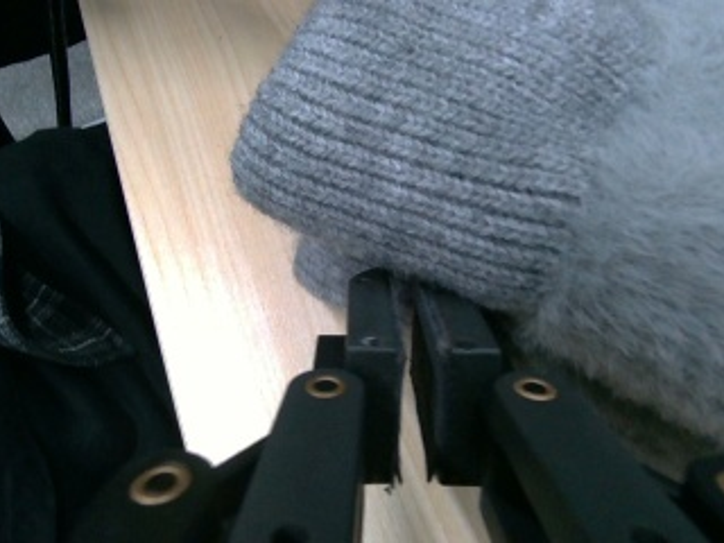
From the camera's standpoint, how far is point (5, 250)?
10.01 inches

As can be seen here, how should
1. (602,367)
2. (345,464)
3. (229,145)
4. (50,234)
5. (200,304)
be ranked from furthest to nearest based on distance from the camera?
(50,234) → (229,145) → (200,304) → (602,367) → (345,464)

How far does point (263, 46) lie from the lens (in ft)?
0.676

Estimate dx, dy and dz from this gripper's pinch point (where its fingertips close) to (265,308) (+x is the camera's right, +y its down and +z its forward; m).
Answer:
(-0.036, 0.005, 0.037)

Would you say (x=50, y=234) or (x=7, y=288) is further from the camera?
(x=50, y=234)

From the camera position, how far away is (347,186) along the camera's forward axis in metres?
0.099

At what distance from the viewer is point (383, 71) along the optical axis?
9.6 cm

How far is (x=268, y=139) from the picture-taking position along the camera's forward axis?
0.334 feet

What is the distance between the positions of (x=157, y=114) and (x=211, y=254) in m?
0.076

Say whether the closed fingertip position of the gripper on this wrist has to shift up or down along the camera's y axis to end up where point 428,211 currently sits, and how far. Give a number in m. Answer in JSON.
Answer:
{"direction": "up", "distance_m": 0.018}

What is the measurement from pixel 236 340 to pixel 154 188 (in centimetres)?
7.1

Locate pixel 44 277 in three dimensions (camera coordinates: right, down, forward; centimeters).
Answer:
(-17.0, 0.3, 25.9)

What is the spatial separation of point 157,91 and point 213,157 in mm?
50

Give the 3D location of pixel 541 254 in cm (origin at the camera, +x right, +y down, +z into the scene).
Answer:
(3.4, -0.3, 9.3)

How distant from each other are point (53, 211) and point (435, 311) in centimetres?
25.4

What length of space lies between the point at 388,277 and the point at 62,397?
0.677 feet

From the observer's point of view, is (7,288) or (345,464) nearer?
(345,464)

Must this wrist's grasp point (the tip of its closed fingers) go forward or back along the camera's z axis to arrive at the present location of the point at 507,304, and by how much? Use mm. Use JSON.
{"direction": "back", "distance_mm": 31}

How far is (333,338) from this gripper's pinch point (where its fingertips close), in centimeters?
2.4

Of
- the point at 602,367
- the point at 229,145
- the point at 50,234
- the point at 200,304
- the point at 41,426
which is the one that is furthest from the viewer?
the point at 50,234

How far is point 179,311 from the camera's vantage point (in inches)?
6.02

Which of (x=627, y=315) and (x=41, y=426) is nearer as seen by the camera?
(x=627, y=315)

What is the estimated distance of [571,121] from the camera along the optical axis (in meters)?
0.091

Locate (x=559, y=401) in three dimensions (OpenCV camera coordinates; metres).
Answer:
(0.026, 0.017, 0.066)

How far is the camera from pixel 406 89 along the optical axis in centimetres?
9.5

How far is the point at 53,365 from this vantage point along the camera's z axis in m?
0.234
